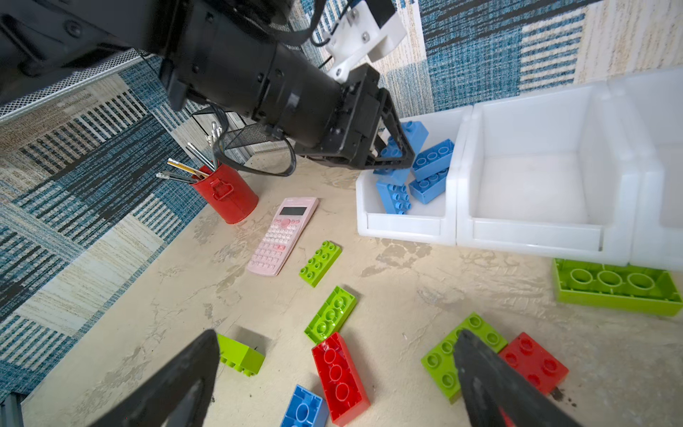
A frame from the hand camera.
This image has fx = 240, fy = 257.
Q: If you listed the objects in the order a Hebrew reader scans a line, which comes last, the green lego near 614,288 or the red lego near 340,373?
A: the red lego
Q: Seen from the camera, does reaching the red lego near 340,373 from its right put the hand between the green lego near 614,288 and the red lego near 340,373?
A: yes
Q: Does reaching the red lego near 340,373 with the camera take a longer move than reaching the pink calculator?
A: no
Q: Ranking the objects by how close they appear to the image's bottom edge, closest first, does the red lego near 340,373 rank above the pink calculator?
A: yes
